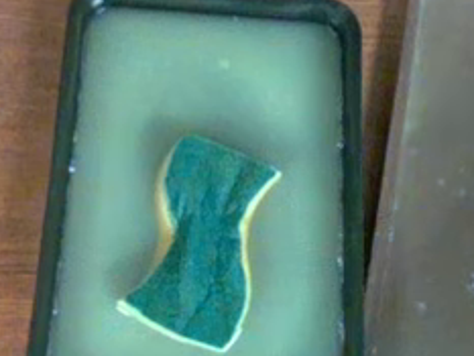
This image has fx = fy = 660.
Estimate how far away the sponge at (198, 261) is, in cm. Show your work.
Real size ≈ 11.4 cm
Edge pixels: (176, 333), (233, 149)
Apparent size = √((233 - 176)² + (333 - 149)²) = 193 px
Distance = focal length · real size / apparent size = 660 · 11.4 / 193 = 39.0 cm
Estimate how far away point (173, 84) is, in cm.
44.1
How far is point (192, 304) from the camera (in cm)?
38.1
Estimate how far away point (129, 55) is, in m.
0.44
